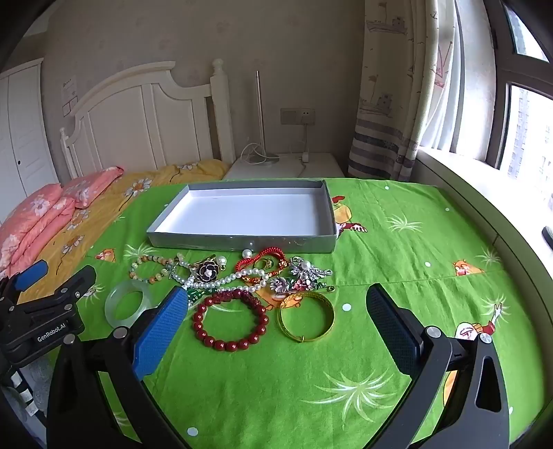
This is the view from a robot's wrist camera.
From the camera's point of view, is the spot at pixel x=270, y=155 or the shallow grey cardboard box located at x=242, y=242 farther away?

spot at pixel x=270, y=155

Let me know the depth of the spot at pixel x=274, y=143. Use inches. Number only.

43.1

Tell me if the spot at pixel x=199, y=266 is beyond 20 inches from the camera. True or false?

False.

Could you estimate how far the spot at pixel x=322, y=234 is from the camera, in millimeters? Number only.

318

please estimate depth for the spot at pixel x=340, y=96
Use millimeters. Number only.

913

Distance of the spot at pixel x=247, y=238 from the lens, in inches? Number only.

11.2

